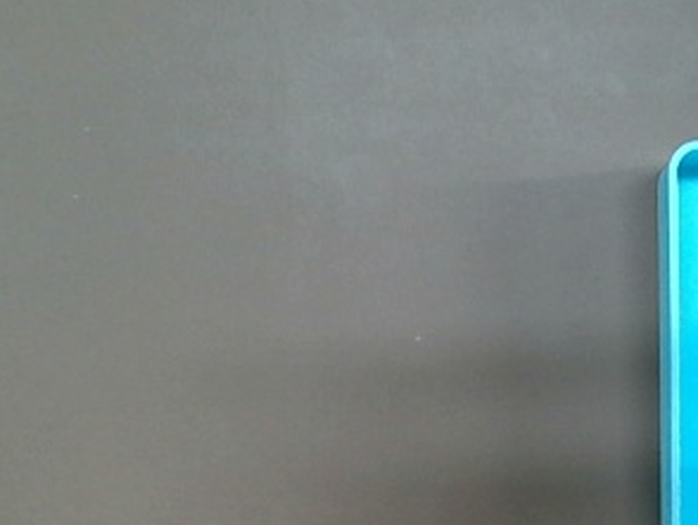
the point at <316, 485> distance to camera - 0.596 m.
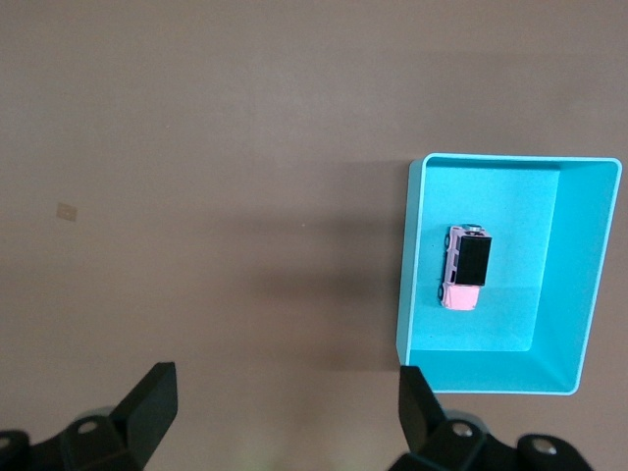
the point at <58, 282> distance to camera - 0.581 m.
